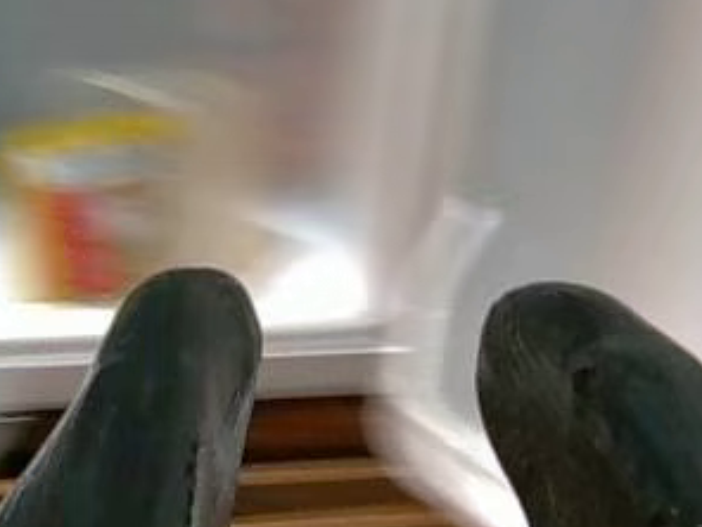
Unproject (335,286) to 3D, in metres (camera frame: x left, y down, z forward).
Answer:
(0.006, 0.009, 0.368)

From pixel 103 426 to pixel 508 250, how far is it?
0.228 meters

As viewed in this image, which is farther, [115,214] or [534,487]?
[115,214]

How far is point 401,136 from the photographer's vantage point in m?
0.339

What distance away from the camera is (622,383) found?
0.075m

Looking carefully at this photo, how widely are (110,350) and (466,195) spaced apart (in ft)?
0.777

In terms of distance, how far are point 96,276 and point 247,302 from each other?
0.876 ft

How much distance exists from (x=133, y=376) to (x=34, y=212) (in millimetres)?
284

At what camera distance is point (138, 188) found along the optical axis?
1.130 feet

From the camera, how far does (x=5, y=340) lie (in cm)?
32.9

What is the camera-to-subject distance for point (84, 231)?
34.1 centimetres

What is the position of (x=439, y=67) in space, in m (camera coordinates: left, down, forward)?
(-0.029, -0.064, 0.315)

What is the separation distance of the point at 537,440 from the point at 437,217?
0.795 ft

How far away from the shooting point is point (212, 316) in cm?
8.7

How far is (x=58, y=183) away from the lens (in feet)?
1.088

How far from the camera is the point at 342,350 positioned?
0.361 m

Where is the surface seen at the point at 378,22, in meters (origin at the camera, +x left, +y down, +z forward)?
(-0.010, -0.090, 0.357)

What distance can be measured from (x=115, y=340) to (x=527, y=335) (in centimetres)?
3.7

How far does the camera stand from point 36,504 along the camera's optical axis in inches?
2.44
